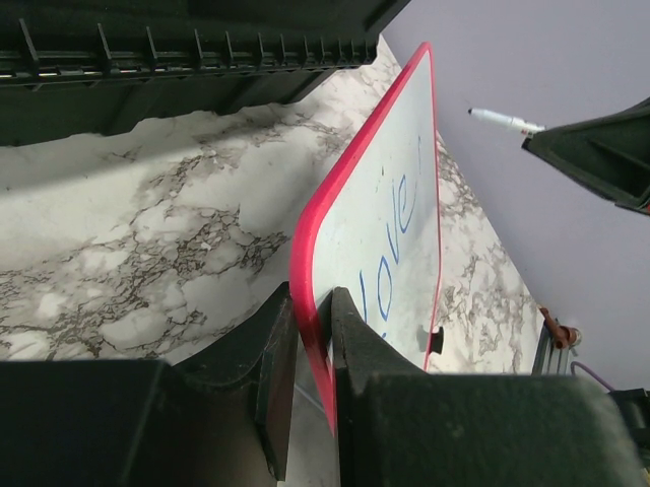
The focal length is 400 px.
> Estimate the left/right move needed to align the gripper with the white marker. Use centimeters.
Right 14.3 centimetres
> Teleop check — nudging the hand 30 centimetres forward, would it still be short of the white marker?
Nope
